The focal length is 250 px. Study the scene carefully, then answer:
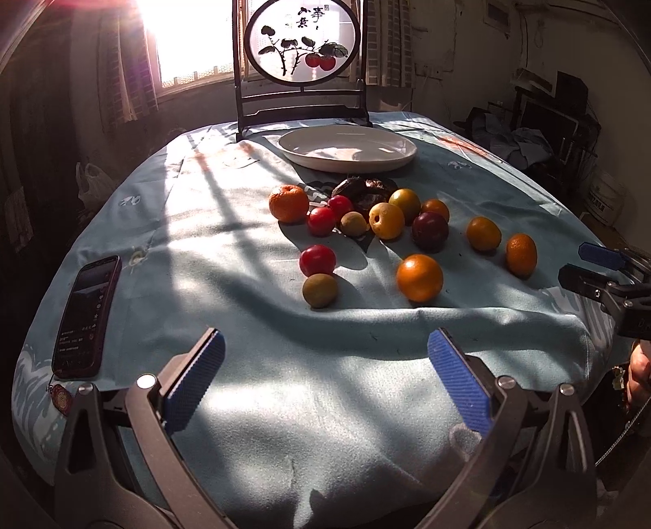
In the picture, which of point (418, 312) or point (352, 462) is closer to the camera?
point (352, 462)

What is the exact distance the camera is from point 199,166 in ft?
1.366

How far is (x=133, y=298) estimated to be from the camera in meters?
0.194

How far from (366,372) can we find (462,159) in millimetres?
476

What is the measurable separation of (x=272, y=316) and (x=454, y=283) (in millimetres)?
163

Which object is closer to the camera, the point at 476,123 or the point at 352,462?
the point at 352,462

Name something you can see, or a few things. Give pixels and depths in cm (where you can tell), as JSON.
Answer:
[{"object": "dark plum", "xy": [430, 230], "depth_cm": 23.0}, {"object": "painted screen", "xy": [303, 43], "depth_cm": 47.0}, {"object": "pale blue tablecloth", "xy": [204, 228], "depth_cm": 27.6}, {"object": "small green fruit", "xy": [320, 290], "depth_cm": 18.7}, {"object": "phone", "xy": [88, 315]}, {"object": "empty white plate", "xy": [309, 157], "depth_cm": 34.0}]

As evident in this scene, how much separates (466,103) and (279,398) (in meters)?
1.735

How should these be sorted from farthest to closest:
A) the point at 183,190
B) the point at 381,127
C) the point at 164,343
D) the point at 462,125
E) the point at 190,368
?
the point at 462,125
the point at 381,127
the point at 183,190
the point at 164,343
the point at 190,368

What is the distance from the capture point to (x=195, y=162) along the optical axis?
0.425 meters

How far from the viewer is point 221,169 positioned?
15.76 inches

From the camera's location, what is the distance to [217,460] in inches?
3.72

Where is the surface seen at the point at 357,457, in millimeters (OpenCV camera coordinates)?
(16, 99, 94)

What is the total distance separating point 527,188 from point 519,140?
956 millimetres

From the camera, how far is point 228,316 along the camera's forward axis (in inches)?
7.28

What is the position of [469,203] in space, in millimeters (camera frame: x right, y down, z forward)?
(211, -80, 317)

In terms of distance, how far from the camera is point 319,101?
1.097 meters

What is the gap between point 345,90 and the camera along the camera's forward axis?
1.903 ft
